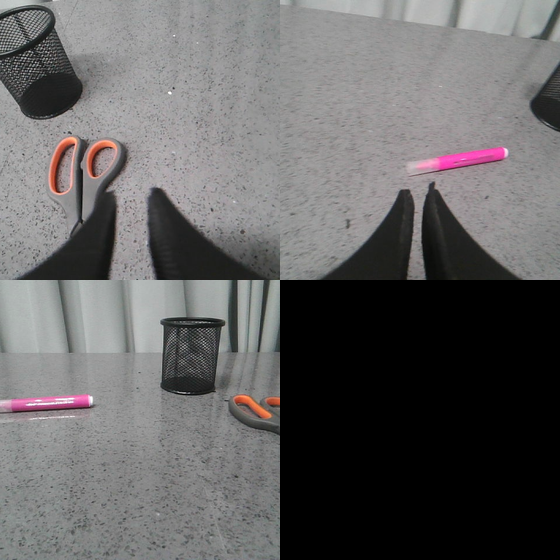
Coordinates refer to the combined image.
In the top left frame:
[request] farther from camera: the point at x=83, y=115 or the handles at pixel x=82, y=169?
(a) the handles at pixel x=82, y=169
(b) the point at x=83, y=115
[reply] b
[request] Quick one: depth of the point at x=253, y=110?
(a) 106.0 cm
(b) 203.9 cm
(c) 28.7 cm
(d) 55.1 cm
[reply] c
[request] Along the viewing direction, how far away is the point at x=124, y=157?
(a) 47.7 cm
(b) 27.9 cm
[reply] b
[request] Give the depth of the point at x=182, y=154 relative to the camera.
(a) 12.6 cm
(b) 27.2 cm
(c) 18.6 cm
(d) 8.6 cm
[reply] b
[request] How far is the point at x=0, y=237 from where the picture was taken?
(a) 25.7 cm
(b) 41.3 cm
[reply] a
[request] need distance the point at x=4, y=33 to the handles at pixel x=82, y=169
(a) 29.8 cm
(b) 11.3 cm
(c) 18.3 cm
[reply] c
